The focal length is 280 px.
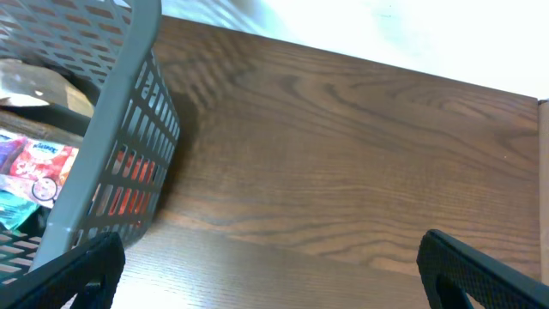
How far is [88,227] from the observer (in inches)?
8.20

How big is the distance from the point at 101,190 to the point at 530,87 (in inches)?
25.78

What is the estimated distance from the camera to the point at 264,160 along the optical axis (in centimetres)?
45.6

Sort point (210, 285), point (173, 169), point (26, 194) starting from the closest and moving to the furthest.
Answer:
point (26, 194)
point (210, 285)
point (173, 169)

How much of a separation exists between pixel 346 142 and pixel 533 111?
1.155 feet

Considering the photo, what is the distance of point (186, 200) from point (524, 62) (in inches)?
22.28

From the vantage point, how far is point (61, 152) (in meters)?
0.34

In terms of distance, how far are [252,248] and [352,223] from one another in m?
0.16

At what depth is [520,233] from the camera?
44.8cm

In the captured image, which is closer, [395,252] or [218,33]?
[395,252]

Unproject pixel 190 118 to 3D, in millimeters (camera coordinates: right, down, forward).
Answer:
(-137, -59, 466)

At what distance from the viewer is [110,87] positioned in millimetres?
180

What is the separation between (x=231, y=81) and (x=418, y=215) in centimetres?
38.3

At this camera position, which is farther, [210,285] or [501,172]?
[501,172]

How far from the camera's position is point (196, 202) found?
43.7 centimetres

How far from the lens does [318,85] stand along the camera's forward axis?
0.49 m

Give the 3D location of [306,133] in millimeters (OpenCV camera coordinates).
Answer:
(58, -33, 469)

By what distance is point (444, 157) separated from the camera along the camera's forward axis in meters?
0.47

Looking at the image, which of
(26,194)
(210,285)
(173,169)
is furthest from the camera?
(173,169)

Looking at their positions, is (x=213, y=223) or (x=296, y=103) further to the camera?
(x=296, y=103)

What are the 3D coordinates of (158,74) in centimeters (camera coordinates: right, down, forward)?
(-11.2, -7.8, 27.3)

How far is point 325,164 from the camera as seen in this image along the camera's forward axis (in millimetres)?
459

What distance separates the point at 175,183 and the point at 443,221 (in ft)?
1.43
